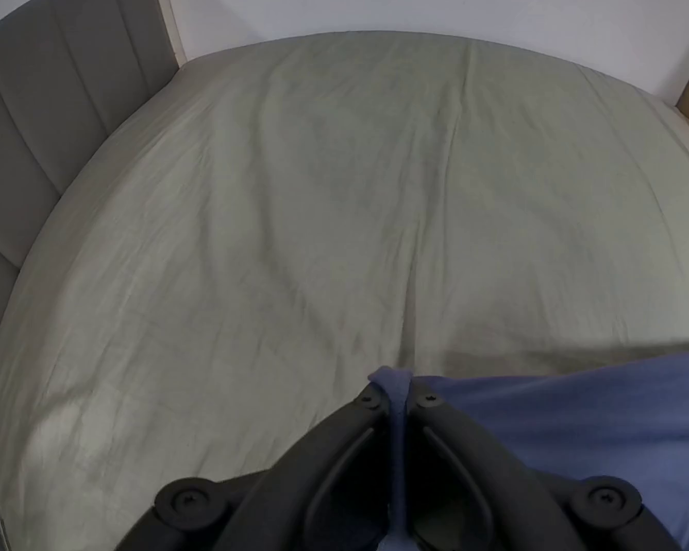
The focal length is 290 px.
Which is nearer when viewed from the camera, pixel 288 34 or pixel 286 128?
pixel 286 128

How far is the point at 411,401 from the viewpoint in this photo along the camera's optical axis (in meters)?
0.090

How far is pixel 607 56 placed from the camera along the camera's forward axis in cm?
39.0

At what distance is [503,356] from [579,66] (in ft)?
2.521

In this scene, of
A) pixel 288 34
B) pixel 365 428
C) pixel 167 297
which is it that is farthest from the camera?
pixel 288 34

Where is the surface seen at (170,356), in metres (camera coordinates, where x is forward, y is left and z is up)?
(0.179, 0.122, -0.056)

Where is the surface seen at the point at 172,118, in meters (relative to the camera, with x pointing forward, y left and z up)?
(0.370, 0.279, 0.235)

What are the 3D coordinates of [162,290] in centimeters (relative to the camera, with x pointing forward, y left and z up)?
(20.7, 14.5, -1.3)

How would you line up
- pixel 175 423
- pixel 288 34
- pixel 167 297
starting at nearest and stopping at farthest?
1. pixel 175 423
2. pixel 167 297
3. pixel 288 34

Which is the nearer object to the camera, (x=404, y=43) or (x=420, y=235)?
(x=420, y=235)

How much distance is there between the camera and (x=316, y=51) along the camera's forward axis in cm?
44.2

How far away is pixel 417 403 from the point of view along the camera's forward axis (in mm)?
87

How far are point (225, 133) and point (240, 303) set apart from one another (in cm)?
23.1

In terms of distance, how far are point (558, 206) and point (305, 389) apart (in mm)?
250

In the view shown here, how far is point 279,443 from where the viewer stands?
147 mm

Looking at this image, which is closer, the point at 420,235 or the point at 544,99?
the point at 420,235

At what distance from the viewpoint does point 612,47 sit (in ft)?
1.186

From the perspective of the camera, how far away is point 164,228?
0.792 ft

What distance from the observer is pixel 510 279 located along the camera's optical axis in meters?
0.179

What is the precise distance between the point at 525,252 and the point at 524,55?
56.3 cm

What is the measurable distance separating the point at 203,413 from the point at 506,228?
25.0 cm

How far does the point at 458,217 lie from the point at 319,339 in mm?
136

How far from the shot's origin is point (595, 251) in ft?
0.588
